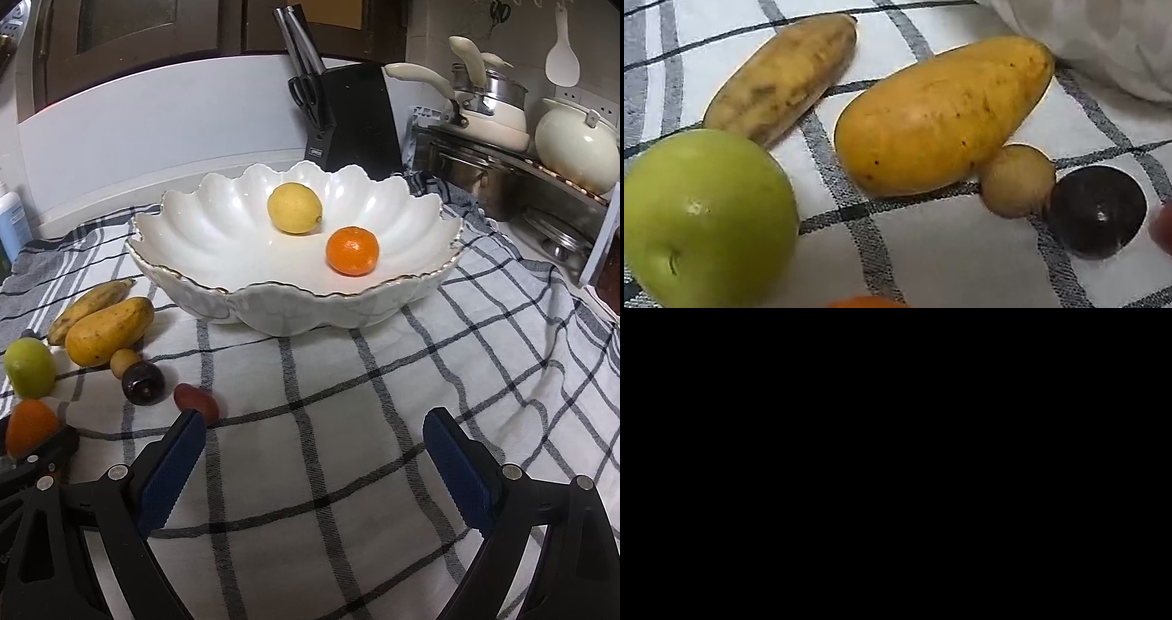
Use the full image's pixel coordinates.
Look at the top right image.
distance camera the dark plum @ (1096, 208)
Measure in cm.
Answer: I'd say 13.9 cm.
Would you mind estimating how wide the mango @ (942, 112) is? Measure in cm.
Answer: I'd say 3.6 cm.
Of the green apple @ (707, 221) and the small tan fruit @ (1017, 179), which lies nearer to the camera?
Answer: That's the green apple.
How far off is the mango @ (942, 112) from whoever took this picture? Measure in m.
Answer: It's roughly 0.140 m from the lens.
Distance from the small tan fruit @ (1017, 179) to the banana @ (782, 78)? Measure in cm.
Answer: 8.4 cm
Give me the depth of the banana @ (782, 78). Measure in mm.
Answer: About 174 mm from the camera.
